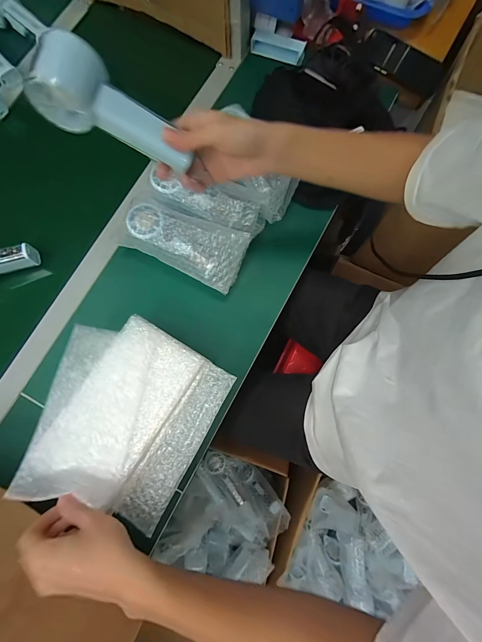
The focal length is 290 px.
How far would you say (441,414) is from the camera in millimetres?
275

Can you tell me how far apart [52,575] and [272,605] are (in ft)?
0.697

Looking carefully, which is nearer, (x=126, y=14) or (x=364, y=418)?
(x=364, y=418)

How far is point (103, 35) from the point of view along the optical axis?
2.041 ft

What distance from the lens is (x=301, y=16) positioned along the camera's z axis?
53.0 centimetres

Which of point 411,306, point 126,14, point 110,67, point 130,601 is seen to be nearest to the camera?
point 130,601

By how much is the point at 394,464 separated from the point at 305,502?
56.9cm

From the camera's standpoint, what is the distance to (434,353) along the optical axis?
0.963 feet

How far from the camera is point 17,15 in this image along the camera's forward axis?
1.804 ft

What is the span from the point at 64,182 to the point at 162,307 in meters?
0.459

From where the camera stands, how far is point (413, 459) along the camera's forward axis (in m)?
0.307

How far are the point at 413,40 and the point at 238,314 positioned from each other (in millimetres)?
606

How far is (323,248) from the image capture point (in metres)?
0.805

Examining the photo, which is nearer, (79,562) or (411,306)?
(79,562)

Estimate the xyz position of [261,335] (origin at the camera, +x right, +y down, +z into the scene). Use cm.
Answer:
(3.6, 2.6, 51.0)

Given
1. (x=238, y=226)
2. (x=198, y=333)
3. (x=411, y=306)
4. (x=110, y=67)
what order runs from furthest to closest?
(x=110, y=67) → (x=198, y=333) → (x=238, y=226) → (x=411, y=306)

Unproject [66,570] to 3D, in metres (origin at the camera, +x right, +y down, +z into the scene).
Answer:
(-0.165, 0.236, 0.273)

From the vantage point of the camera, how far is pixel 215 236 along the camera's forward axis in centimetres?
42.7

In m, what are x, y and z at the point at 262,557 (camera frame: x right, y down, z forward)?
(0.054, 0.595, 0.728)

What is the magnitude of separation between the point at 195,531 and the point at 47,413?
52.1cm

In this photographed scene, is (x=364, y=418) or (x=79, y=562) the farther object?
(x=364, y=418)

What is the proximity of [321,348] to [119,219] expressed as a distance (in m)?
0.437

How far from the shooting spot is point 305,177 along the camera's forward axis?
1.190 ft
